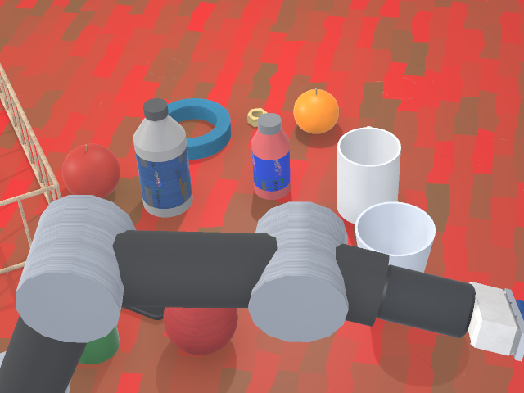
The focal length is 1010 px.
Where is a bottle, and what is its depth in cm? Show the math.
Position in the image: (162, 161)
Edge pixels: (136, 160), (188, 154)
Apparent span = √((188 - 136)² + (160 - 154)²) = 52 px
Actual span ≈ 6.5 cm
Depth = focal length × actual span / apparent span = 1010 × 6.5 / 52 = 126.2 cm
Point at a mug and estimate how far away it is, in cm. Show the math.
Position in the image: (366, 178)
Edge pixels: (338, 174), (399, 175)
Apparent span = √((399 - 338)² + (175 - 174)²) = 61 px
Actual span ≈ 7.6 cm
Depth = focal length × actual span / apparent span = 1010 × 7.6 / 61 = 125.8 cm
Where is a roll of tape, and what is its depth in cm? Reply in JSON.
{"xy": [206, 114], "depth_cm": 146.3}
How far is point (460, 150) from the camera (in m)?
1.398
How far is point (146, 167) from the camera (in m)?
1.268
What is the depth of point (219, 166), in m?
1.392
